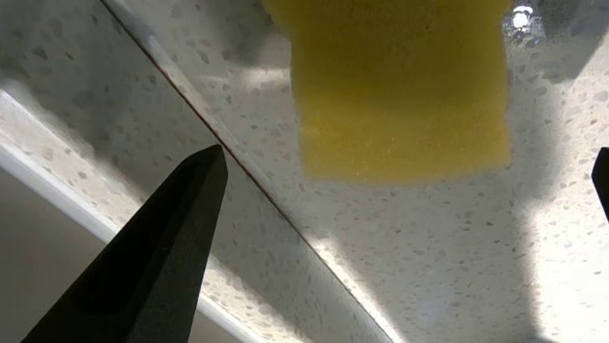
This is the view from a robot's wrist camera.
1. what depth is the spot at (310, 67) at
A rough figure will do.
Approximately 13cm
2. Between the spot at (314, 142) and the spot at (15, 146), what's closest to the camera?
The spot at (15, 146)
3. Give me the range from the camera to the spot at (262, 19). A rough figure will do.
Approximately 14cm
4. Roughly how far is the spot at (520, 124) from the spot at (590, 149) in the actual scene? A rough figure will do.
Approximately 3cm
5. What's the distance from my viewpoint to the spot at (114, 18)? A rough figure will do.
Approximately 14cm
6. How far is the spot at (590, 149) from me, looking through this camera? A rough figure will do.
Approximately 16cm
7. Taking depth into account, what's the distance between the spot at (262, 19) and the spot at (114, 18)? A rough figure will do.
Approximately 4cm
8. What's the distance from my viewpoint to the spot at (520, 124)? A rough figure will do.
Approximately 15cm
